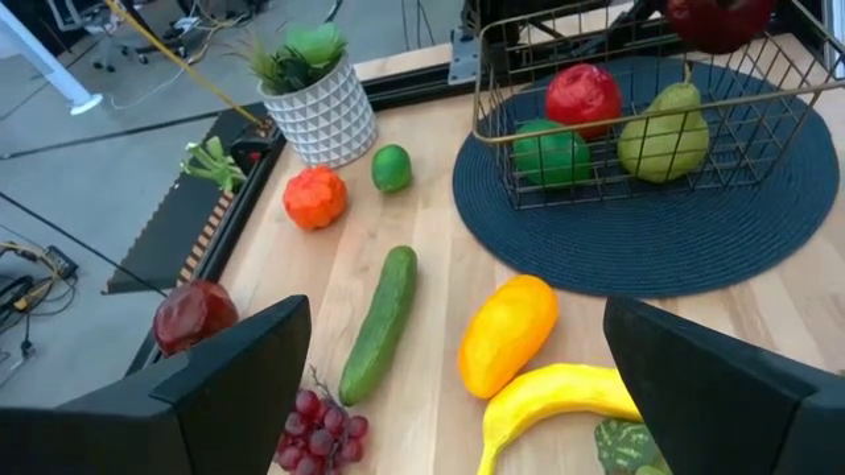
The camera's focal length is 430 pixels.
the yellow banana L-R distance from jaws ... right 3.4 inches
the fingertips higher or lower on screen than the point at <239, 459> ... higher
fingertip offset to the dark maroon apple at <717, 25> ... right 8.2 inches, up 3.9 inches, forward 10.2 inches
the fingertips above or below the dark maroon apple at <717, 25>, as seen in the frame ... below
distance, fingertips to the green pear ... 14.2 inches
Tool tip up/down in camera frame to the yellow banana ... down
